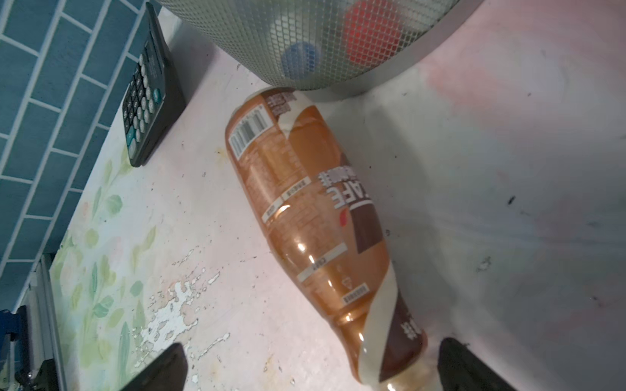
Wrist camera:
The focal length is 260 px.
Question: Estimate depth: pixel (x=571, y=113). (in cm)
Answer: 11.5 cm

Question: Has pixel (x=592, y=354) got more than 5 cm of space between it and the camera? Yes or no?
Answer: yes

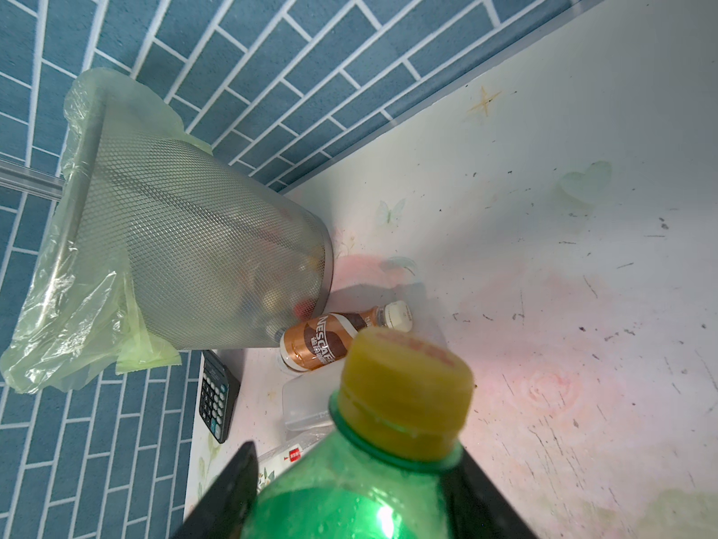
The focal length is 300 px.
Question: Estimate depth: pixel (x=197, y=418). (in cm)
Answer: 63.1 cm

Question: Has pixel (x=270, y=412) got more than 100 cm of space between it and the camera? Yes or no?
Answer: no

